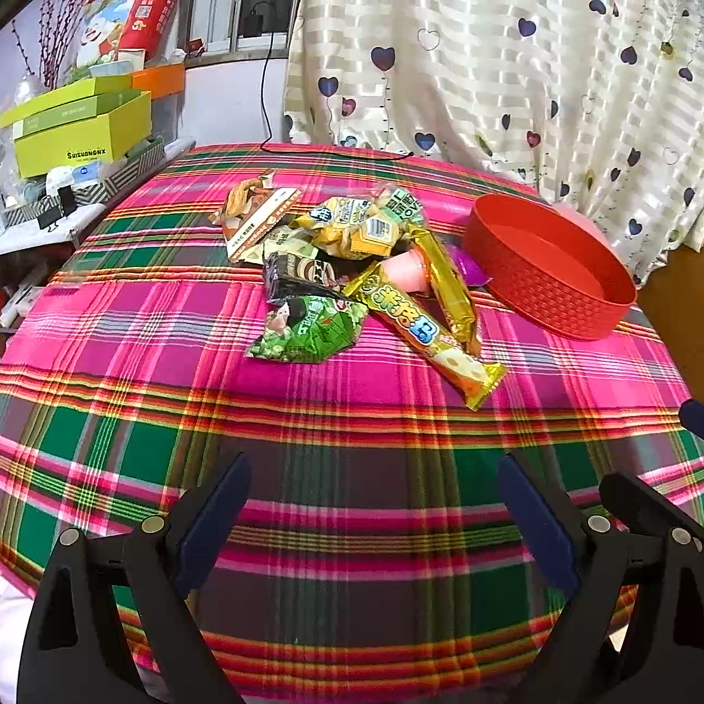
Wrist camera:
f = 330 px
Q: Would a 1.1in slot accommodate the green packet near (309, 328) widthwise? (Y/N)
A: N
